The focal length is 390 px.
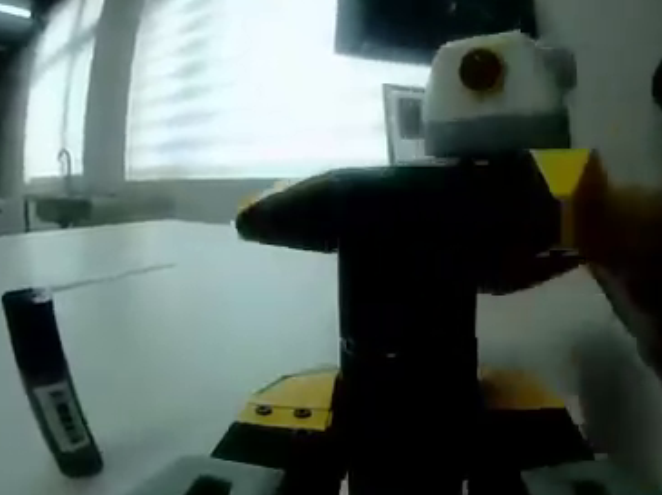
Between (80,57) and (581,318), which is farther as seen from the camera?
(80,57)

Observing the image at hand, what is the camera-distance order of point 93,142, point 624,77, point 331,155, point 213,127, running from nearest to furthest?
point 624,77 → point 331,155 → point 213,127 → point 93,142

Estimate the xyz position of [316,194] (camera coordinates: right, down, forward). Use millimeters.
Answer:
(-3, -12, 87)

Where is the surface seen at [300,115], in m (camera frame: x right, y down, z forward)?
(-0.131, -0.519, 1.464)

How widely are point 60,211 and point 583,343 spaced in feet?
7.489

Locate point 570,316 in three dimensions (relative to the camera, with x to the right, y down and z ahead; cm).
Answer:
(22.1, 7.1, 30.8)

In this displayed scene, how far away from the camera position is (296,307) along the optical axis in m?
0.397

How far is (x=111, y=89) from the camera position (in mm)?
2088

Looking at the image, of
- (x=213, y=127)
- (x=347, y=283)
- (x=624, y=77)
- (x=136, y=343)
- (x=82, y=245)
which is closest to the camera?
(x=347, y=283)

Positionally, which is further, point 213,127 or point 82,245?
point 213,127

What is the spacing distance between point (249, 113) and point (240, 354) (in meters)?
1.482

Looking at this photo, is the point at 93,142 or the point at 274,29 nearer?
the point at 274,29

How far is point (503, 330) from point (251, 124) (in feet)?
4.892

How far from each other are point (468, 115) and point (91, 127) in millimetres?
2802

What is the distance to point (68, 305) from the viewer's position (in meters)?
0.348

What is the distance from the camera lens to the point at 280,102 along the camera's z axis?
1501 millimetres

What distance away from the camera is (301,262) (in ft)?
2.027

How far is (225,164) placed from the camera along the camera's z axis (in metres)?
1.662

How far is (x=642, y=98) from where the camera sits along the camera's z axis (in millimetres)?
840

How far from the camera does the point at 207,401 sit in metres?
0.208

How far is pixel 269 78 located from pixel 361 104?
45.7 centimetres

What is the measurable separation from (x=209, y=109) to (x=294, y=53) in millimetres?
509

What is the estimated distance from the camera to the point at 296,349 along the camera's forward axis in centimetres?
29.2
